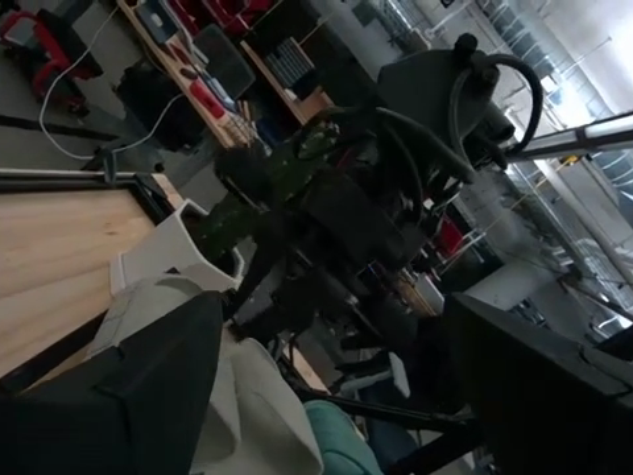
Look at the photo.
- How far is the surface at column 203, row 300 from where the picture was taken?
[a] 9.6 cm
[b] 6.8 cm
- a
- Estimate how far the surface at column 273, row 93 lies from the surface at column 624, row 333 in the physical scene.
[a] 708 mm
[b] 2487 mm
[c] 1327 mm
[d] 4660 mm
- d
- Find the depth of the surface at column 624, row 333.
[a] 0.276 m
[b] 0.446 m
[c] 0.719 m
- c
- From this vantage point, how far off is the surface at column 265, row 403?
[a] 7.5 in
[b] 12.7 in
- b
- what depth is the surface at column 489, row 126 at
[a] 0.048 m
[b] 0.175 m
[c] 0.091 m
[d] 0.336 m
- d
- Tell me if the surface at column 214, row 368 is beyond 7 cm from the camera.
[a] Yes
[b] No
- a
